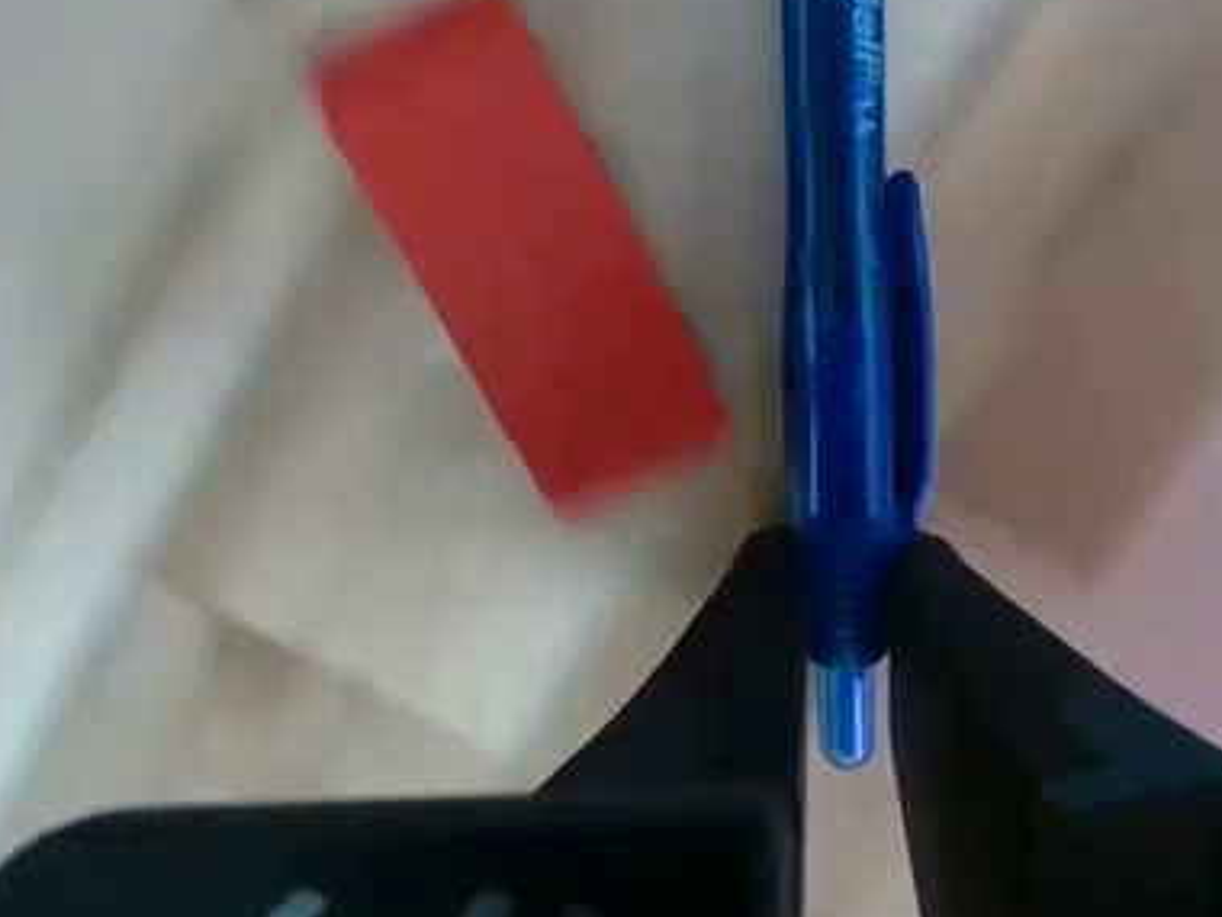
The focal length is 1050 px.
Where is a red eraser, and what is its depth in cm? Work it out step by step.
Pixel: (451, 117)
Edge pixels: (401, 28), (642, 475)
Apparent span = sqrt((642 - 401)^2 + (475 - 28)^2) = 508 px
Actual span: about 4.7 cm
Distance from the camera = focal length * actual span / apparent span = 1050 * 4.7 / 508 = 9.7 cm
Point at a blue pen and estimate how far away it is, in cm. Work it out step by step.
Pixel: (857, 294)
Edge pixels: (787, 296), (929, 294)
Apparent span = sqrt((929 - 787)^2 + (296 - 294)^2) = 142 px
Actual span: about 1.4 cm
Distance from the camera = focal length * actual span / apparent span = 1050 * 1.4 / 142 = 10.4 cm
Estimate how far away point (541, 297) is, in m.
0.099
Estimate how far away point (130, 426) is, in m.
0.102
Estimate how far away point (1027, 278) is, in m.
0.106
